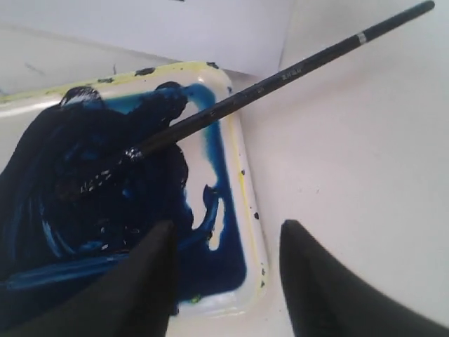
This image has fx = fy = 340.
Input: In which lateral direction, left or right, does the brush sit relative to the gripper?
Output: Left
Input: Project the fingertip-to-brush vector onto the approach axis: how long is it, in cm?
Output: 15.5 cm
